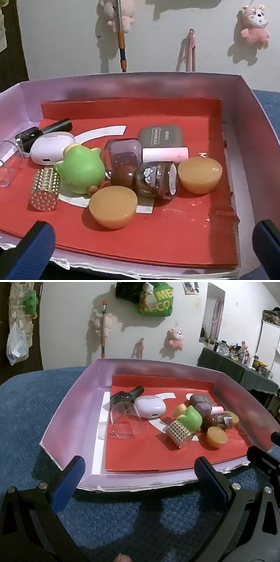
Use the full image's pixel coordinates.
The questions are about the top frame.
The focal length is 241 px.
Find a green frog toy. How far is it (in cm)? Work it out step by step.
Location: (80, 170)
Edges: (78, 195), (82, 145)
Apparent span = sqrt((82 - 78)^2 + (195 - 145)^2) = 50 px
Actual span ≈ 4.4 cm
Distance from the camera = focal length * actual span / apparent span = 241 * 4.4 / 50 = 21.2 cm
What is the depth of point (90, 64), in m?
1.369
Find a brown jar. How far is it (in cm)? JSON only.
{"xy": [156, 178], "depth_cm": 18.1}
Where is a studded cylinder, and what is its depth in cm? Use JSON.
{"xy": [45, 190], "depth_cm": 18.0}
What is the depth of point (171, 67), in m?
1.346
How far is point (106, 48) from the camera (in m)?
1.306
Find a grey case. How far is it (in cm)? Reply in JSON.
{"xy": [161, 137], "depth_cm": 24.5}
